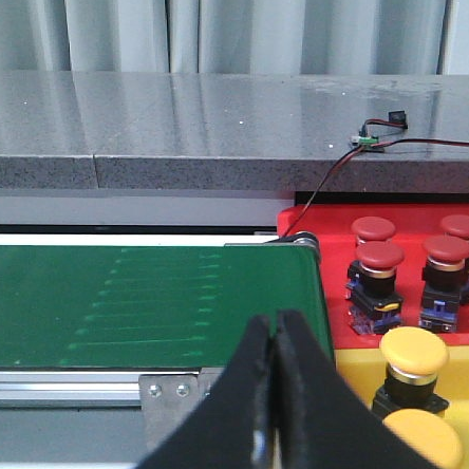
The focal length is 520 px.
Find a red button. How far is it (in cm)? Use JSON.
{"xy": [375, 255], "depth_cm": 39.9}
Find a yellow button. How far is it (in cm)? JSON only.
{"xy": [411, 350], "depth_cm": 29.3}
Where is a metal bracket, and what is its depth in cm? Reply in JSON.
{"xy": [169, 395], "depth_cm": 29.5}
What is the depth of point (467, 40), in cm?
114.1
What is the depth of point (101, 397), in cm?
29.7
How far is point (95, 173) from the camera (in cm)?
57.0
